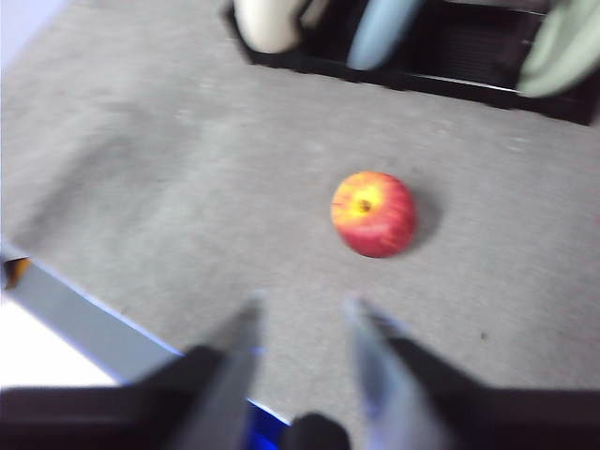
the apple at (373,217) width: 0.069 metres.
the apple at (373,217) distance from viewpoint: 0.335 metres.
